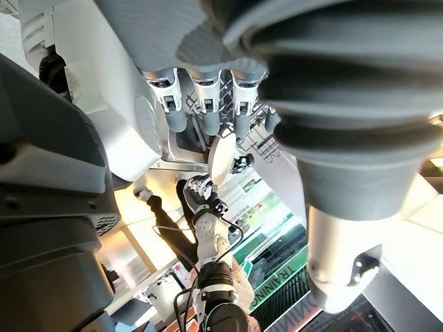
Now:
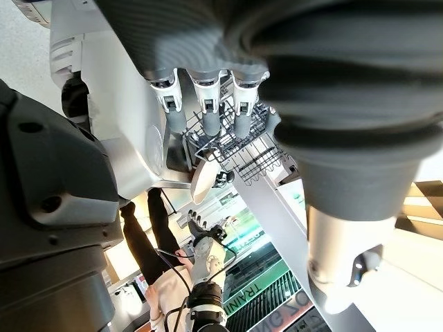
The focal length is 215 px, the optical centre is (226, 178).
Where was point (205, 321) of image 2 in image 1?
[218, 301]
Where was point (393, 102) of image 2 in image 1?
on the gripper
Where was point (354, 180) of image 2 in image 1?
on the gripper
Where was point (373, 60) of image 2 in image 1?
on the gripper
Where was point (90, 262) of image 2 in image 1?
on the gripper
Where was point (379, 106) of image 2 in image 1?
on the gripper
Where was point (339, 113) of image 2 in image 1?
on the gripper
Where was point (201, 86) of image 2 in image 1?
on the gripper
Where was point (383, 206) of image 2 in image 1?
on the gripper
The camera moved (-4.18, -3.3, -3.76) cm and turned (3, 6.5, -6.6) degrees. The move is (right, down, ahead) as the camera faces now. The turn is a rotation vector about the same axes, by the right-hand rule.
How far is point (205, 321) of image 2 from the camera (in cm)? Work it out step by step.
In image 1: (218, 301)
Lens distortion: small
Corrected for the turn = (218, 301) rotated by (-3, -6.5, 6.6) degrees = (177, 315)
Disparity in x = 177 - 205 = -28 px
Pixels from centre = 177 - 226 = -49 px
Depth = (focal length * move right - pixels from centre * move ahead) / disparity = (215 * (-4.18) - (-49) * (-3.76)) / (-28) = (-898.7 - 184.24) / (-28) = -1082.94 / (-28) = 38.7 cm
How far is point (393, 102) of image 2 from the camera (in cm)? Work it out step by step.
In image 1: it moves with the camera, so can't triangulate
Depth by eye ~ 5.0 cm
